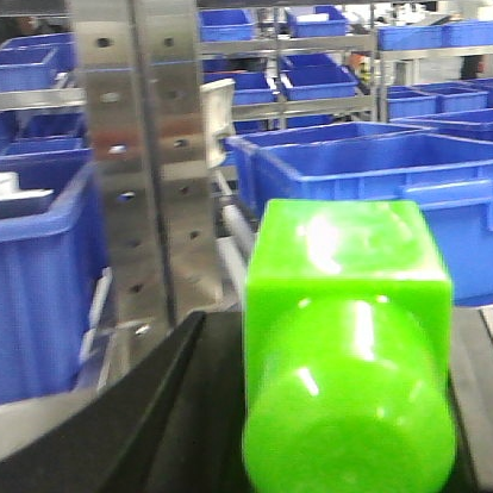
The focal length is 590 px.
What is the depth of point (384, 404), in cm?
7.4
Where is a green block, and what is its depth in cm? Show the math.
Position in the image: (345, 279)
Endpoints: (243, 345), (449, 345)
Size in pixels = 449 - 243 = 206 px
Actual size ≈ 3.0 cm
Depth = focal length * actual size / size in pixels = 590 * 3.0 / 206 = 8.6 cm
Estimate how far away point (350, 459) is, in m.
0.074
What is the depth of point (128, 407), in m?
0.081
